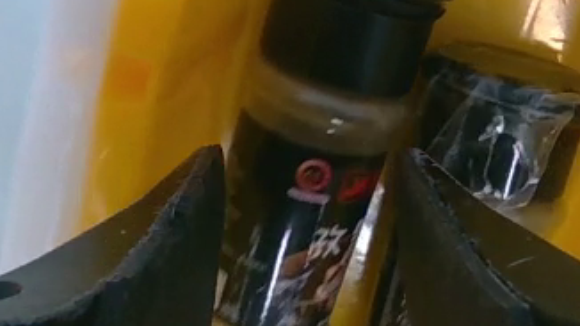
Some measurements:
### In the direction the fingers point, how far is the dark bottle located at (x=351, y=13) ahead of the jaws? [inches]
0.7 inches

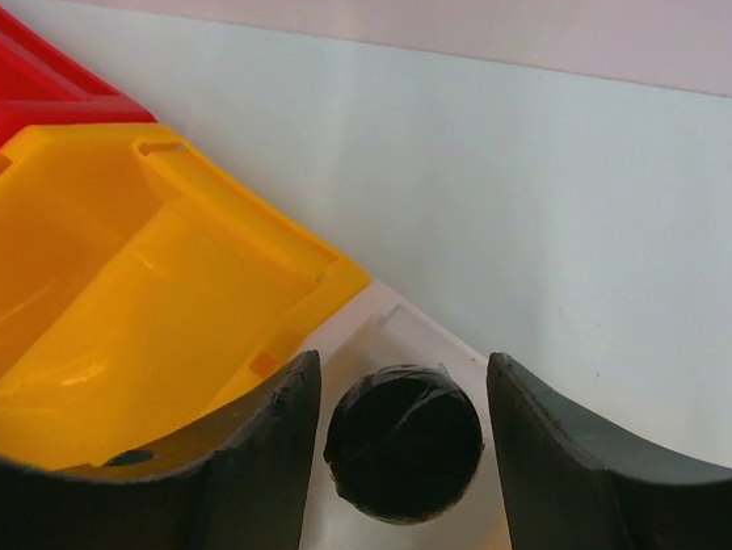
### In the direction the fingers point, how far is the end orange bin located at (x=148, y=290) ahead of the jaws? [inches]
3.0 inches

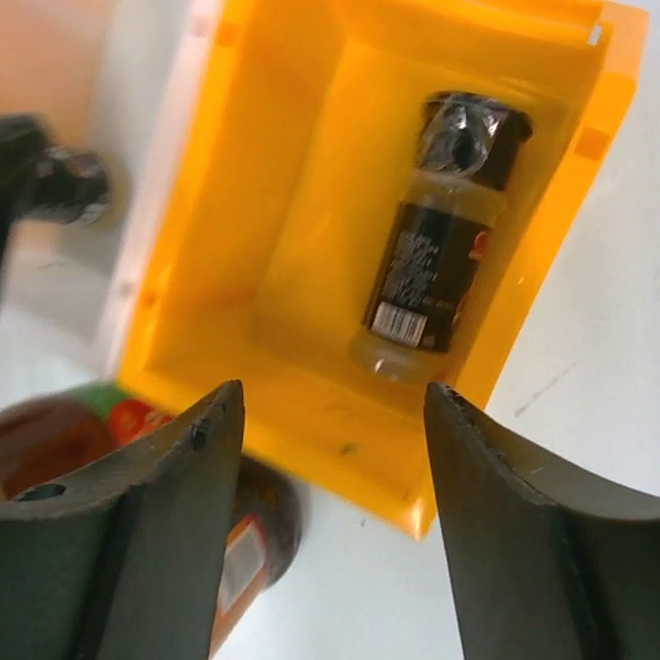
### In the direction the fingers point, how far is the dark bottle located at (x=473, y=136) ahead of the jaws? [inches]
3.3 inches

